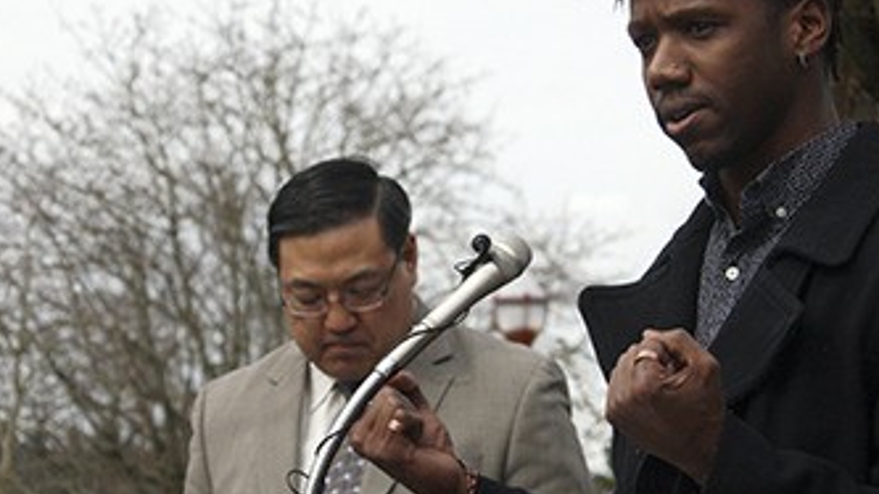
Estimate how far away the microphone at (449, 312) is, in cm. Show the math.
Edge pixels: (361, 387), (532, 249)
Physical span parallel to the image plane ≈ 22.1 cm
Span in pixels = √((532 − 361)² + (387 − 249)²) = 220 px
Focal length ≈ 3030 px
Distance = focal length × physical span / span in pixels = 3030 × 22.1 / 220 = 304.4 cm
